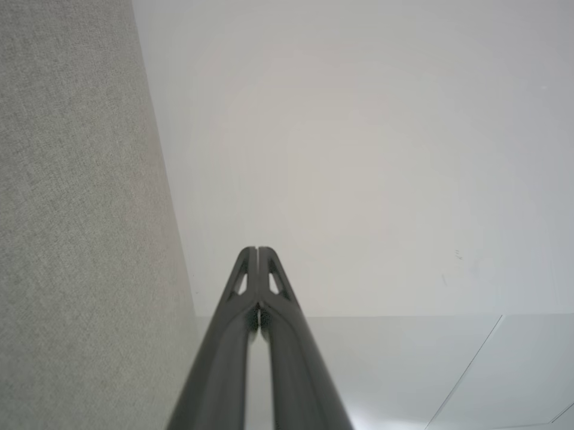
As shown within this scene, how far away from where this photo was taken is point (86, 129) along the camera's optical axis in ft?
0.69

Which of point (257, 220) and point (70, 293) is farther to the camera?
point (257, 220)

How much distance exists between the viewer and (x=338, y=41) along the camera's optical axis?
468 mm

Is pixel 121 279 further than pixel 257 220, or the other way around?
pixel 257 220

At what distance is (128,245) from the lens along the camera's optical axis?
0.27m

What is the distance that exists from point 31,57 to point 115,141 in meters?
0.10

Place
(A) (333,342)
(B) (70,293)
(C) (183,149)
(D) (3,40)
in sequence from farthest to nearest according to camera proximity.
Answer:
1. (A) (333,342)
2. (C) (183,149)
3. (B) (70,293)
4. (D) (3,40)

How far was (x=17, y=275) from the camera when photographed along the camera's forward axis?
0.485 ft

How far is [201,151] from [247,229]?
0.20m

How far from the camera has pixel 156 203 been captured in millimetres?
351

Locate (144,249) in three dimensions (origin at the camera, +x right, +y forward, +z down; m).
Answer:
(-0.155, 0.310, 0.039)

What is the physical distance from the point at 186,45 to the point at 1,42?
0.38 m

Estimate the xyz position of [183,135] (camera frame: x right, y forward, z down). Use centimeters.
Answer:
(-20.1, 55.2, -15.4)

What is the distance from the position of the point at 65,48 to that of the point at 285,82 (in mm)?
370

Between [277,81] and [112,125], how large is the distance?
329 mm

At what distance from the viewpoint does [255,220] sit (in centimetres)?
65.0

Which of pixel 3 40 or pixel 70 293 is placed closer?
pixel 3 40

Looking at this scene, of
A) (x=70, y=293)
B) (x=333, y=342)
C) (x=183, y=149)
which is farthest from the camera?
(x=333, y=342)

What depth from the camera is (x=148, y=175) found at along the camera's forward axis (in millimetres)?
326

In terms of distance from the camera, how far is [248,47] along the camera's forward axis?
0.48m

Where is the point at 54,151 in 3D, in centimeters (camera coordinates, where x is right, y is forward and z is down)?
(-15.1, 17.5, -4.1)

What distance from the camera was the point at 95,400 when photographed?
0.723 ft

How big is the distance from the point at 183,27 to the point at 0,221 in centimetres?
44.4
